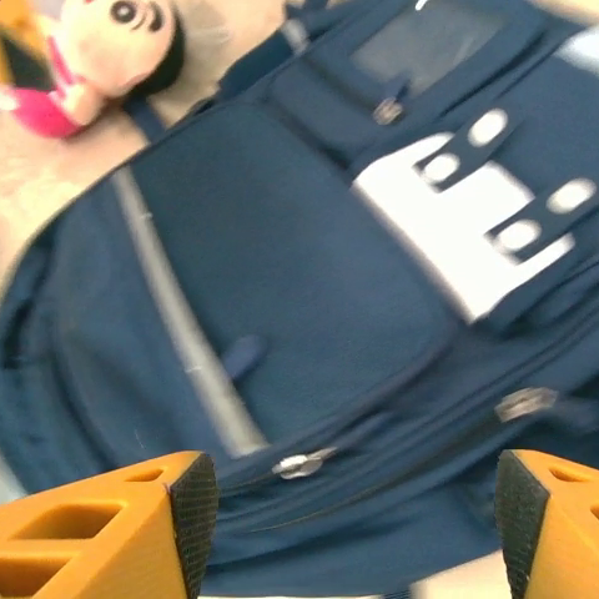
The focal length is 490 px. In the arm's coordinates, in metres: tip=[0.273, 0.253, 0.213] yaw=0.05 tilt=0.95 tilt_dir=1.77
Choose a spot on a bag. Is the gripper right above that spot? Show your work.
Bag: pixel (446, 236)
Spot straight below the gripper: (418, 513)
Offset right in the image ≈ 0.022 m
Offset up in the image ≈ 0.123 m
Image right, in the arm's axes = (cos(yaw), sin(yaw)) = (cos(0.05), sin(0.05)) = (0.999, 0.050)
Image up, in the arm's axes = (-sin(yaw), cos(yaw)) = (-0.050, 0.999)
Move = offset right × image right + offset up × image up = 0.022 × (0.999, 0.050) + 0.123 × (-0.050, 0.999) = (0.016, 0.124) m
Goal = tip + move = (0.273, 0.253) + (0.016, 0.124) = (0.289, 0.377) m
Length of the move = √(0.016² + 0.124²) = 0.125 m
Lined up (within 0.02 m)? 0.125 ≥ 0.02, so no
